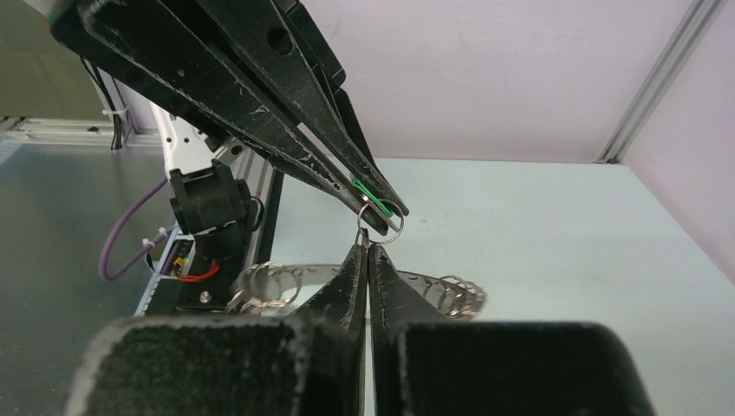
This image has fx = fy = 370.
How far off is the surface at <70, 230> from whoever took this picture in cm? Tell me briefly.
Depth: 55.3 centimeters.
Please report the distance between the lens and the surface at <74, 177>. Measure in cm. Tell me briefly.
63.9 centimeters from the camera.
What's the spatial distance between the surface at <74, 177> and the surface at <108, 185> in cm? Tell me briefly.
Roughly 6.8 centimeters in a straight line.
distance from camera to the surface at <284, 58> in cm? Tell me briefly.
13.1 centimeters or so.
